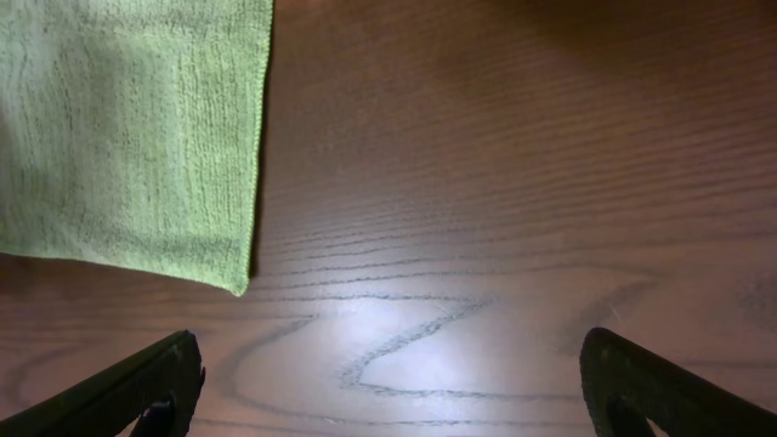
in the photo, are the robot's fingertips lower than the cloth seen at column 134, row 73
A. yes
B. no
A.
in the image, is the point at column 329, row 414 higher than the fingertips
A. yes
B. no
B.
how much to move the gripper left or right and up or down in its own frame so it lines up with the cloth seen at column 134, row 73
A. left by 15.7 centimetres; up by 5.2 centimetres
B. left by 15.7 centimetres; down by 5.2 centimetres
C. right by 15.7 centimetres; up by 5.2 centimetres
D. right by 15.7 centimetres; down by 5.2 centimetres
A.
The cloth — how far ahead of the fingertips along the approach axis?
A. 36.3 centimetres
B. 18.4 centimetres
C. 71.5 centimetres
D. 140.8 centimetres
B.
